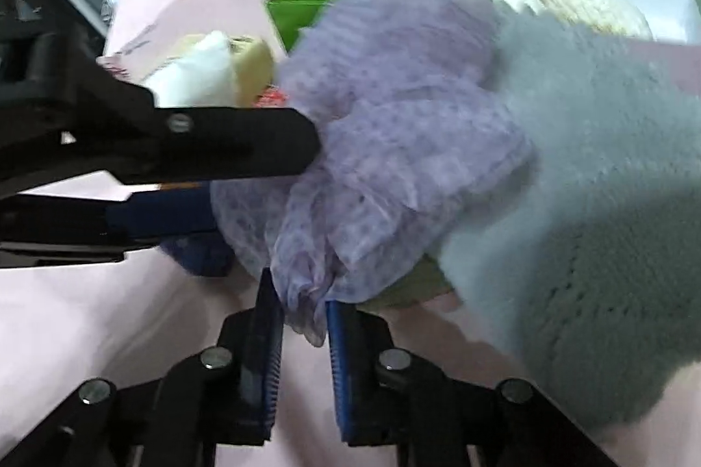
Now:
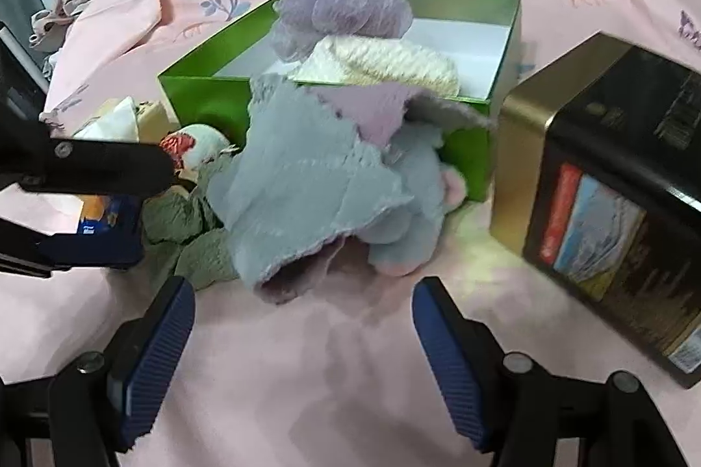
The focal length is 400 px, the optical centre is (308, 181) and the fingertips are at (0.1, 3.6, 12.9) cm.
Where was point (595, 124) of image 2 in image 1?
out of view
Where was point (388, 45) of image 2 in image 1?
out of view
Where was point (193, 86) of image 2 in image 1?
[310, 15]
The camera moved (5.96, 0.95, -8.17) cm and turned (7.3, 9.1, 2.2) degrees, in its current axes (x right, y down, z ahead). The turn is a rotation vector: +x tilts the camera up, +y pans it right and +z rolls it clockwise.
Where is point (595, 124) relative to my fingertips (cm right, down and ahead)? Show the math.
In image 1: out of view, so can't triangulate
Estimated depth: about 12.0 cm
Right of the camera: about 10.7 cm
Down from the camera: about -2.1 cm
From the fingertips = (right, down, depth) - fingertips = (10.7, -2.1, 12.0) - (0.1, 3.6, 12.9) = (10.6, -5.7, -0.9) cm
Is that point where the fingertips would close? no
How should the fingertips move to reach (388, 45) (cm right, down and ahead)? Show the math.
In image 1: out of view, so can't triangulate
Estimated depth: about 27.8 cm
Right of the camera: about 5.9 cm
Down from the camera: about -10.0 cm
From the fingertips = (right, down, depth) - fingertips = (5.9, -10.0, 27.8) - (0.1, 3.6, 12.9) = (5.8, -13.6, 14.9) cm
Is that point where the fingertips would close? no
